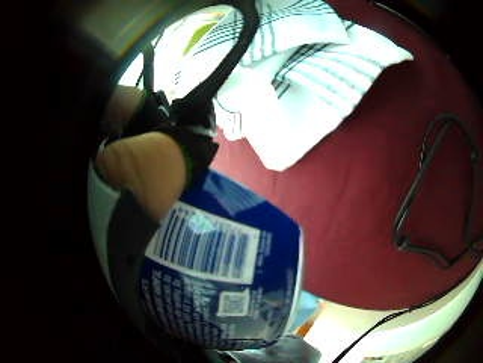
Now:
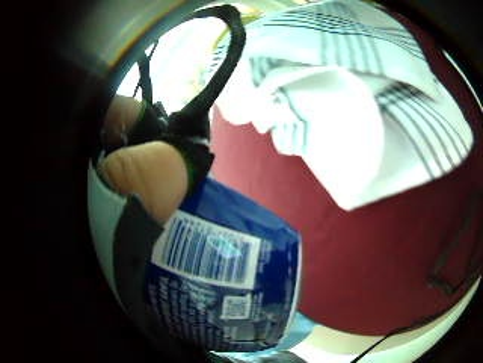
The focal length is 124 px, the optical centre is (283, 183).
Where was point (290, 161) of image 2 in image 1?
[243, 143]
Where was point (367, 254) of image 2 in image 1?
[316, 211]
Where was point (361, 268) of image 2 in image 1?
[318, 226]
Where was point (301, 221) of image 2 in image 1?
[261, 190]
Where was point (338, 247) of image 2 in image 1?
[292, 207]
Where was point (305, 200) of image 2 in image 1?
[259, 171]
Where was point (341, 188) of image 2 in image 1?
[269, 153]
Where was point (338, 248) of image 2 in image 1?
[292, 208]
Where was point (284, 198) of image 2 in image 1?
[247, 174]
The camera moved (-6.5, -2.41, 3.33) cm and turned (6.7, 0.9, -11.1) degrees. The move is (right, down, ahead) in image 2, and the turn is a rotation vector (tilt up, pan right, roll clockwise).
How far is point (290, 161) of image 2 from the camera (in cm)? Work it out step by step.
In image 1: (243, 143)
Lens distortion: small
With the camera's turn undone = (243, 143) rotated by (-6.7, -0.9, 11.1) degrees = (249, 151)
Shift in x = 249 - 290 = -41 px
Pixels from centre = 249 - 283 = -34 px
Depth = (focal length * move right - pixels from centre * move ahead) / shift = (124 * (-6.5) - (-34) * 3.33) / (-41) = (-806 - (-113.22)) / (-41) = -692.78 / (-41) = 16.9 cm
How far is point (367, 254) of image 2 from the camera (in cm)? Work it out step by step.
In image 1: (316, 211)
Lens distortion: too large to triangulate
Depth by eye ≈ 10.1 cm
